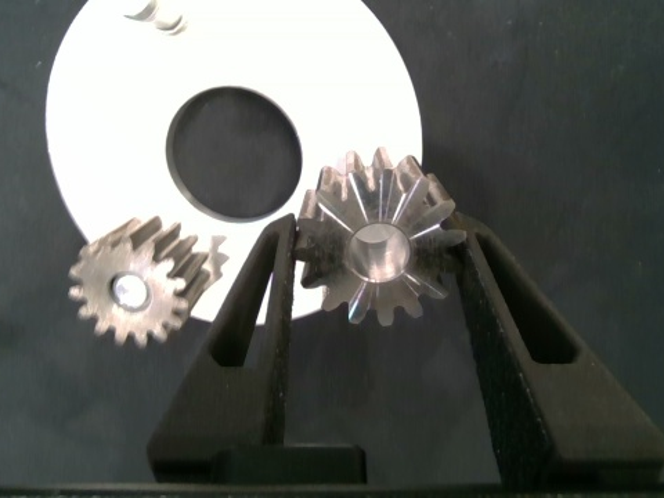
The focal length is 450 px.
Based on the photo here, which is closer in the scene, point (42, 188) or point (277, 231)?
point (277, 231)

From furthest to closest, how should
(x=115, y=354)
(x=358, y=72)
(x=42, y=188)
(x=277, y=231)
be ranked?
(x=115, y=354) > (x=42, y=188) > (x=358, y=72) > (x=277, y=231)

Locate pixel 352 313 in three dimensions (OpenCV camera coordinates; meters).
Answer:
(0.005, 0.017, 0.116)

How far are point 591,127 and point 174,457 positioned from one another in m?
0.171

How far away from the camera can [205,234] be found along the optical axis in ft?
0.569

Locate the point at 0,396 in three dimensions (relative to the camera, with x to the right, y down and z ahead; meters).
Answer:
(-0.159, 0.071, 0.213)

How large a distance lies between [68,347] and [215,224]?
3.84 inches

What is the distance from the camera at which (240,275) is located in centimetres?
9.6

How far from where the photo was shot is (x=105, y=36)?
154 millimetres

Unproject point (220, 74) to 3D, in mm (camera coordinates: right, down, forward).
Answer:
(-39, -61, 156)

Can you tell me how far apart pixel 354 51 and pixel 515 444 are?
0.127m

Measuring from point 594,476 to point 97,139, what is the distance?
0.177m

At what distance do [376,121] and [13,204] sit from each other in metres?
0.149

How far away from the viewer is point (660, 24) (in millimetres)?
152

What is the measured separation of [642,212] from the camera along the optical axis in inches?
6.80

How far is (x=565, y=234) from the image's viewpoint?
0.579 ft

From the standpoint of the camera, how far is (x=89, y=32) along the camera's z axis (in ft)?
0.504

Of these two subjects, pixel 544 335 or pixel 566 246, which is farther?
pixel 566 246

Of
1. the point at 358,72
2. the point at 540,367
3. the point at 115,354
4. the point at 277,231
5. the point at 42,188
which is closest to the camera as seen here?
the point at 540,367

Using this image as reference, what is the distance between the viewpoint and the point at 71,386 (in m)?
0.209

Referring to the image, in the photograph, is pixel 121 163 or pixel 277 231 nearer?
pixel 277 231

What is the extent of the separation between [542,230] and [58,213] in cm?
19.4

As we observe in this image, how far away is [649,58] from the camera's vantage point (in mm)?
155
